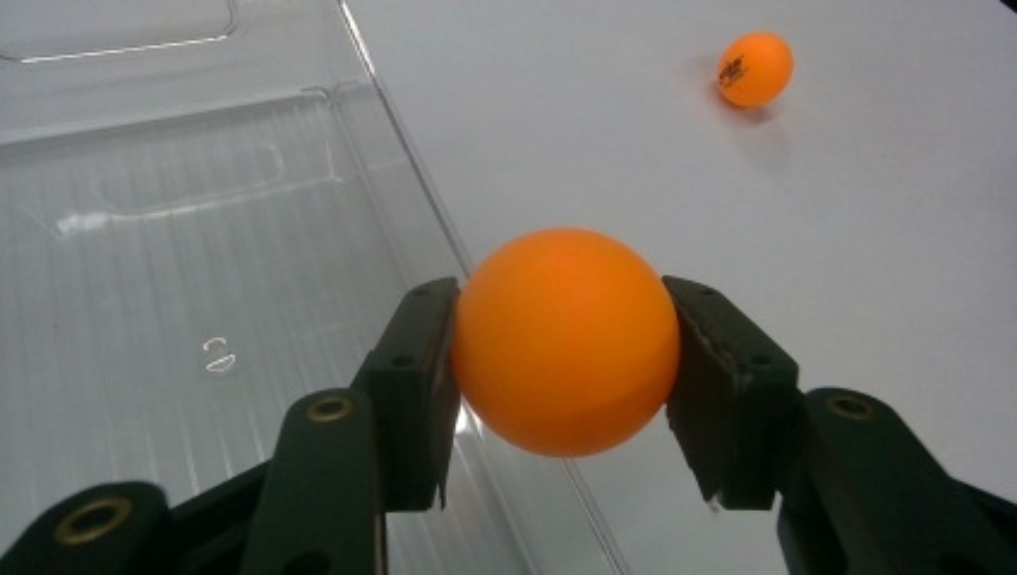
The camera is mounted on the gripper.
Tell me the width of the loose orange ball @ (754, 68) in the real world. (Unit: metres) Something like 0.039 metres.
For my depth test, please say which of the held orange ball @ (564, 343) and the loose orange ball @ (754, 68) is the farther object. That would be the loose orange ball.
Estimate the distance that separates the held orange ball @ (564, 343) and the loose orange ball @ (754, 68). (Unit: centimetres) Straight line: 28.4 centimetres.
